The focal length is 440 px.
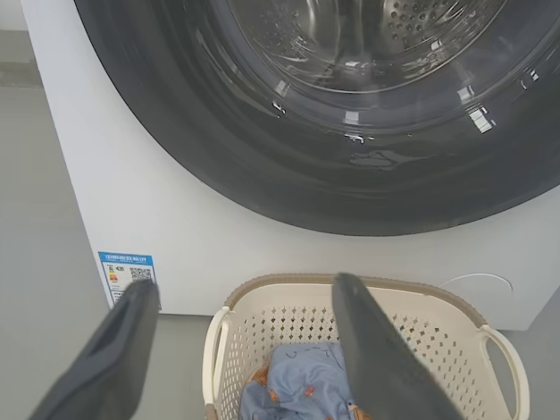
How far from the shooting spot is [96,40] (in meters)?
0.326

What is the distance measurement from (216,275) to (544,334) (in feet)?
1.504

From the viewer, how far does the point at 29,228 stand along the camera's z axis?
70.0 centimetres

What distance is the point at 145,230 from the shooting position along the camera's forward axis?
475mm

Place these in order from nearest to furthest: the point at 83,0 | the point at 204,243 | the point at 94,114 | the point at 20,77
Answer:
the point at 83,0 < the point at 94,114 < the point at 204,243 < the point at 20,77

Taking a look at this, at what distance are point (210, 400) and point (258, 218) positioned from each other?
18.6cm

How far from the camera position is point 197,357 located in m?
0.549

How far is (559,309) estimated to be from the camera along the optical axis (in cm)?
65.9

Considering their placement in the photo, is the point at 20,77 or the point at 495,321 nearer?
the point at 495,321

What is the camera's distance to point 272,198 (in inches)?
16.37

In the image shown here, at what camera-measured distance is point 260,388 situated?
484mm

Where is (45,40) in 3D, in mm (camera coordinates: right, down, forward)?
(-192, -139, 349)

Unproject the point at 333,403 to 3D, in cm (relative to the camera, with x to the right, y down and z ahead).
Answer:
(5.3, 19.7, 44.9)

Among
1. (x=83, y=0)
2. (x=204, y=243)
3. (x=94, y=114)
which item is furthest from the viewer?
(x=204, y=243)

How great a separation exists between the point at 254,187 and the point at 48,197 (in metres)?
0.526

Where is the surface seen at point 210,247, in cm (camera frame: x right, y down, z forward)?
(-8.0, 4.4, 49.4)

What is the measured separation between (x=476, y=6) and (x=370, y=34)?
9.3 cm

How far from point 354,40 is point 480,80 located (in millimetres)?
117

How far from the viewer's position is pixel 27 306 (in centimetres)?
58.3

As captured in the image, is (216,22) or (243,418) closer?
(216,22)

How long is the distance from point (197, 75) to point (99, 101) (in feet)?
0.315

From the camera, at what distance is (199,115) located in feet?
1.217
